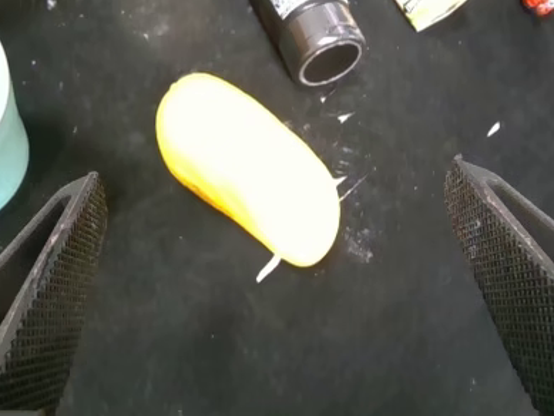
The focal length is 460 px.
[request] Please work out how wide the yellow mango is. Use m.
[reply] Approx. 0.055m.
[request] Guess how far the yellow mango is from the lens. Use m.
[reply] Approx. 0.230m.
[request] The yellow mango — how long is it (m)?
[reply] Approx. 0.115m.
